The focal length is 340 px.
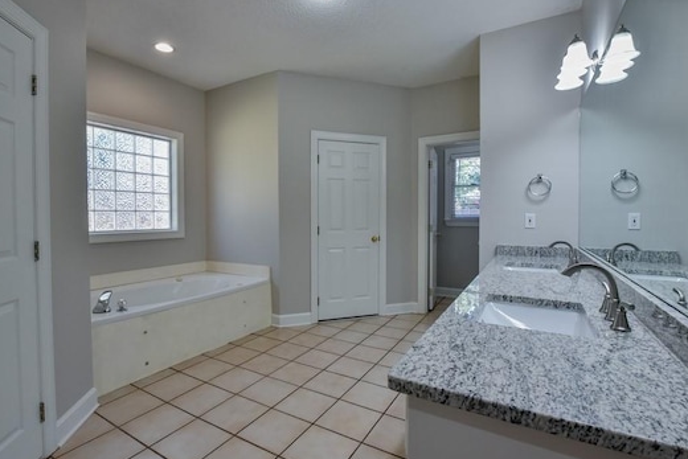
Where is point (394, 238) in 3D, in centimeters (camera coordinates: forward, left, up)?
(390, -56, -10)

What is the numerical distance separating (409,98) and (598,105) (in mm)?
2191

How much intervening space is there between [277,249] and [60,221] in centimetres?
197

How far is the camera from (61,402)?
1619 mm

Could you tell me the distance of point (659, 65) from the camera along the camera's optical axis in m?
1.28

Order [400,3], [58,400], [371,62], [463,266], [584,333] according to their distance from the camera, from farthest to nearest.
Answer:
[463,266]
[371,62]
[400,3]
[58,400]
[584,333]

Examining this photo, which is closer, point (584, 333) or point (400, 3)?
point (584, 333)

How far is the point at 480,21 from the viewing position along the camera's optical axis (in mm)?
2571

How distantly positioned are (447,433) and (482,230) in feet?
7.37

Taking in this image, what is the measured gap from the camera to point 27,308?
4.59 feet

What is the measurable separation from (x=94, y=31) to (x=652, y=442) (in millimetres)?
3626

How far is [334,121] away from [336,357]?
2353mm

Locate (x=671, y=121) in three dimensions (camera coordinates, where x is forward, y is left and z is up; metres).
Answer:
(1.22, -1.10, 0.37)

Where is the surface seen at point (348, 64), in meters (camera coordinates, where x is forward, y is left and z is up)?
(3.26, -0.03, 1.61)

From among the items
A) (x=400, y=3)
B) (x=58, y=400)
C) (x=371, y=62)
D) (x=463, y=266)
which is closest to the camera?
(x=58, y=400)

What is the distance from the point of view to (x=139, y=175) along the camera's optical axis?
10.6ft

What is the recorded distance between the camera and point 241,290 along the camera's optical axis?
3113 millimetres

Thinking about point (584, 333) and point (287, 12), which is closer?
point (584, 333)

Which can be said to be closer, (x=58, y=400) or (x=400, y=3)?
(x=58, y=400)

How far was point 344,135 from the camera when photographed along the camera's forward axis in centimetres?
362

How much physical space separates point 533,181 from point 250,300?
102 inches

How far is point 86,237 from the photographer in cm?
181

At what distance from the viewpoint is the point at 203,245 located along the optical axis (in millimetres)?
3841
